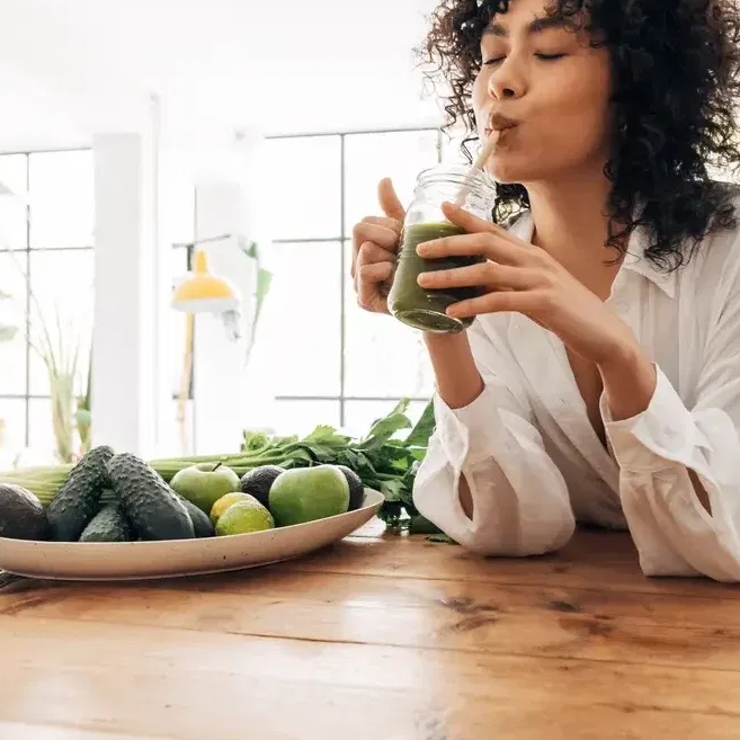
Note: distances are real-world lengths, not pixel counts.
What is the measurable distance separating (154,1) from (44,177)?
4.22 m

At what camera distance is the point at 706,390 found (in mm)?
1121

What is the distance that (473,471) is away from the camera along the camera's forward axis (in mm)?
1193

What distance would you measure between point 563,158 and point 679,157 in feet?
0.78

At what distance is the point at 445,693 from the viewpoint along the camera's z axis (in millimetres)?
682

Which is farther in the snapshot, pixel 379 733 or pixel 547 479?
pixel 547 479

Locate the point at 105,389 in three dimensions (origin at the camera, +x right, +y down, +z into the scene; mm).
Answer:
(-1981, 143, 6585)

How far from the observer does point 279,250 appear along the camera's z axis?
8.17 meters

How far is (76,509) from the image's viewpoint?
107 centimetres

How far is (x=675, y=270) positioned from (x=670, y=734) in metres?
0.78

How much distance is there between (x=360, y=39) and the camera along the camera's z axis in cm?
534

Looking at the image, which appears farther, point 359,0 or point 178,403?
point 178,403

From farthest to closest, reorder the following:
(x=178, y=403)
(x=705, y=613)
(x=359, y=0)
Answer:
(x=178, y=403), (x=359, y=0), (x=705, y=613)

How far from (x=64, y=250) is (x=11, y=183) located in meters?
0.80

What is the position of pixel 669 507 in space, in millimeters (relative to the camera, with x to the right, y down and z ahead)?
(352, 161, 1013)

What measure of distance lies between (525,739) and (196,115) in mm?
6645

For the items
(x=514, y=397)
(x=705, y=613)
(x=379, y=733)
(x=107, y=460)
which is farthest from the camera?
(x=514, y=397)

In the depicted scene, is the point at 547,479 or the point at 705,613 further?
the point at 547,479

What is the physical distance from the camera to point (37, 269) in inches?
342

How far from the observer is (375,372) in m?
7.99

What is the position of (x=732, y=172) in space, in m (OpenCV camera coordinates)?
(0.62, -0.34, 1.47)

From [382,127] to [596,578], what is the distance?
682 centimetres

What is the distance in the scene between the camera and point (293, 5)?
4827mm
